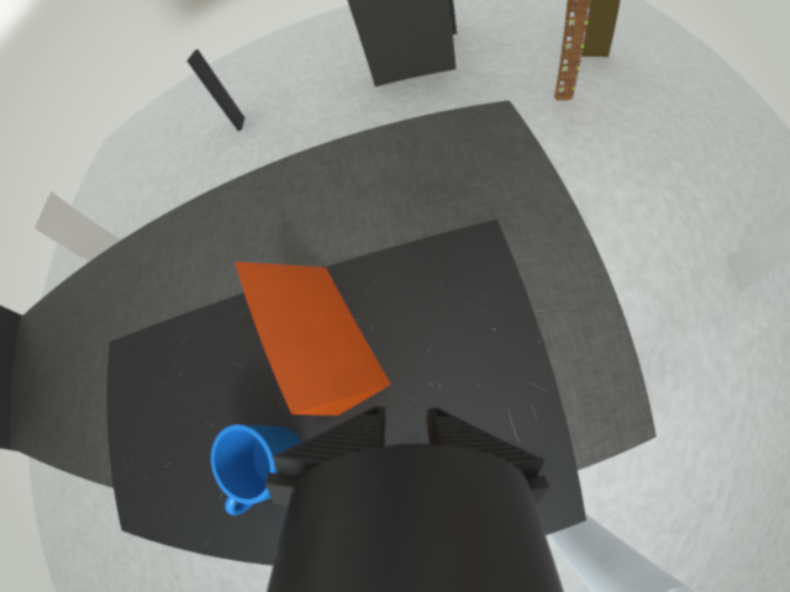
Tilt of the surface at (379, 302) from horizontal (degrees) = 0°
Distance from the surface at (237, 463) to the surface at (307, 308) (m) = 0.18 meters
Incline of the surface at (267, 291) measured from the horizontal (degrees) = 56°
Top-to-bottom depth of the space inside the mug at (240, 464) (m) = 0.06 meters
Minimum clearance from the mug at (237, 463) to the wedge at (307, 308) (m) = 0.05 meters
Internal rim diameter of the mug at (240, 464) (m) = 0.07 meters
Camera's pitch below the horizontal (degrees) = 66°
